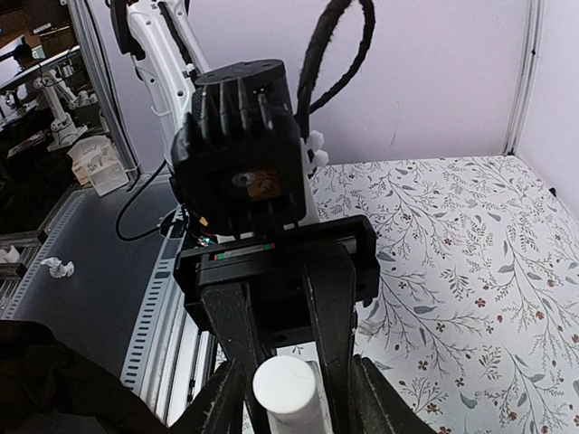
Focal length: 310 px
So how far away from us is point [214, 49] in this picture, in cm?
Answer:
Around 57.6 centimetres.
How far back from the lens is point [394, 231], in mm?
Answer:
Around 512 millimetres.
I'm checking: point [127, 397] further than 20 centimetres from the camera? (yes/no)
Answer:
Yes.
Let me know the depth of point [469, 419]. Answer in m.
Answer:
Around 0.263 metres.
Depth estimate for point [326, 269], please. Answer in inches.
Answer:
Around 4.9 inches.
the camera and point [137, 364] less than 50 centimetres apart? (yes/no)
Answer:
Yes.
